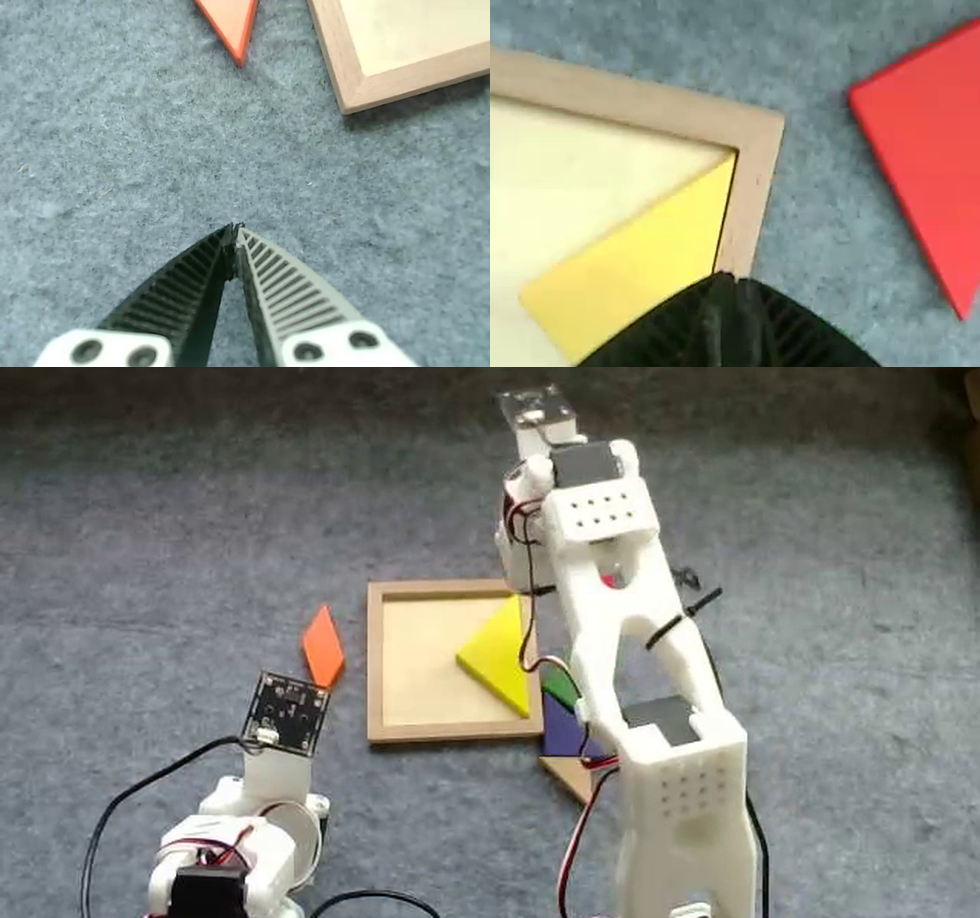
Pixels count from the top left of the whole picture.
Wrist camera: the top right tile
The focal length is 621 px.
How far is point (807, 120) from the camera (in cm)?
16.1
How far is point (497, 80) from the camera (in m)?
0.150
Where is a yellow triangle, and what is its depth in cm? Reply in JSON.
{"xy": [631, 262], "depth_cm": 16.2}
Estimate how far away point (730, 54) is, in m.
0.157
